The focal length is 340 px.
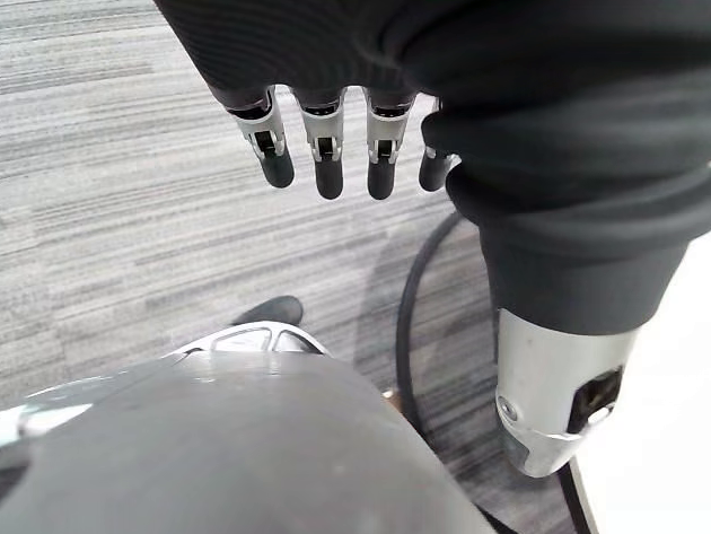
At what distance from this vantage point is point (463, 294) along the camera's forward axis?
2.129ft

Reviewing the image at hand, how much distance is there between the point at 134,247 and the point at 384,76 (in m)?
0.58

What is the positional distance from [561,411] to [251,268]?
21.46 inches

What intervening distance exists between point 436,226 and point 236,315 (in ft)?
1.31

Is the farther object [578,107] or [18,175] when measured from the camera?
[18,175]

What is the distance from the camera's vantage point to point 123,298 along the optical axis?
20.94 inches

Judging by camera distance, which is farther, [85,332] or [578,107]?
[85,332]

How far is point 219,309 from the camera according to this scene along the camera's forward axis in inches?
21.86

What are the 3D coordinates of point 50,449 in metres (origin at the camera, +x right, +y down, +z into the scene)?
(-0.138, 0.083, 0.155)

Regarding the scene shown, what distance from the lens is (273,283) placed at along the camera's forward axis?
0.58 meters

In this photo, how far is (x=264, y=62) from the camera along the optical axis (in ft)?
0.28

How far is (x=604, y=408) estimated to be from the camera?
3.23 inches

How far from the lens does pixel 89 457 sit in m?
0.14

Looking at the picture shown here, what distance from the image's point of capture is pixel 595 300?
0.07m

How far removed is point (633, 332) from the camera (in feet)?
0.23

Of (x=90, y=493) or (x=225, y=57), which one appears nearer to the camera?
(x=225, y=57)

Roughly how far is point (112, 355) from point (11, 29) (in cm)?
57.3

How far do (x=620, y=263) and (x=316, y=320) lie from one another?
541 millimetres

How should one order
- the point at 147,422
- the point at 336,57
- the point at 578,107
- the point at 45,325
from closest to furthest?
1. the point at 578,107
2. the point at 336,57
3. the point at 147,422
4. the point at 45,325

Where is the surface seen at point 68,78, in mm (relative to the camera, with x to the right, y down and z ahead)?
(-475, -311, 587)

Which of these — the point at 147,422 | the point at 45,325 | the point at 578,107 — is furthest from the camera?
the point at 45,325

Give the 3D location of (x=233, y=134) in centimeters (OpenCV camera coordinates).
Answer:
(-21.7, -23.4, 62.4)

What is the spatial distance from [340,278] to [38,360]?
45.2cm
